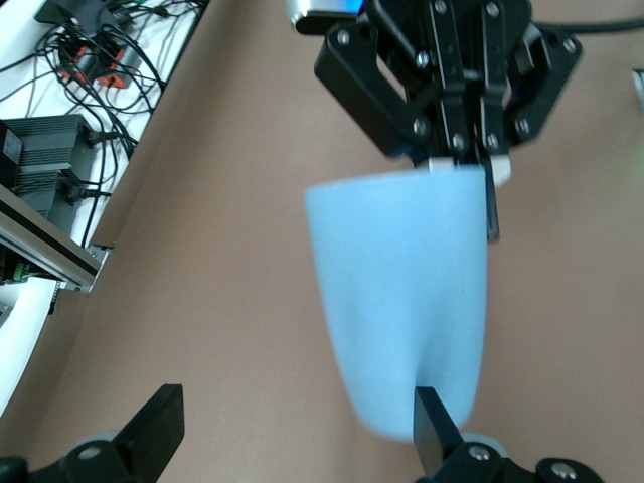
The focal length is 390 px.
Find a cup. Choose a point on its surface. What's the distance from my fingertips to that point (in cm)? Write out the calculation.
Where the fingertips would meet: pixel (300, 393), depth ~ 16.4 cm
Cup: pixel (398, 238), depth ~ 13.7 cm
Ahead = object depth - fingertip depth = 13.7 - 16.4 = -2.7 cm
Right of the fingertips ~ 3.6 cm
Down from the fingertips ~ -6.5 cm
Distance = sqrt(ahead**2 + right**2 + down**2) = sqrt((-2.7)**2 + 3.6**2 + (-6.5)**2) = 7.9 cm
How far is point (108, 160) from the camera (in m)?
0.681
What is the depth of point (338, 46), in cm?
14.7
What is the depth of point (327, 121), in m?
0.731
